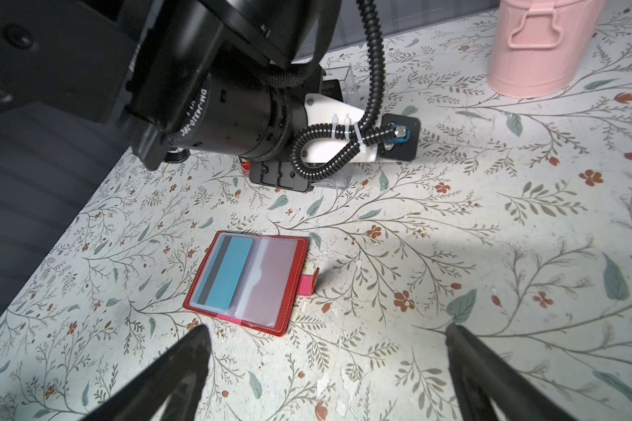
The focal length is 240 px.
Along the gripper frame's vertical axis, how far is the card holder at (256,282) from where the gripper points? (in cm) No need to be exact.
The gripper should go 13 cm down.
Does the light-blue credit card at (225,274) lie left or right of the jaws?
Looks like left.
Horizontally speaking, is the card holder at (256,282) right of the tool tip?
No
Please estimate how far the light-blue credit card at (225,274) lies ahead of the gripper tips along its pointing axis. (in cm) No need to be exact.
Approx. 17 cm.
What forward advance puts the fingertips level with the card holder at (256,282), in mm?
The card holder at (256,282): 159 mm.
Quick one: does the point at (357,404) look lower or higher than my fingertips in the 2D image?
In the 2D image, the point at (357,404) appears lower than the fingertips.
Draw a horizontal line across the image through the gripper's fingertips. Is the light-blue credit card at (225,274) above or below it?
In the image, the light-blue credit card at (225,274) is above the gripper's fingertips.
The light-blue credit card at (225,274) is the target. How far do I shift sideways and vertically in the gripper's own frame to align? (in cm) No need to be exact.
Move 13 cm left and 13 cm down.
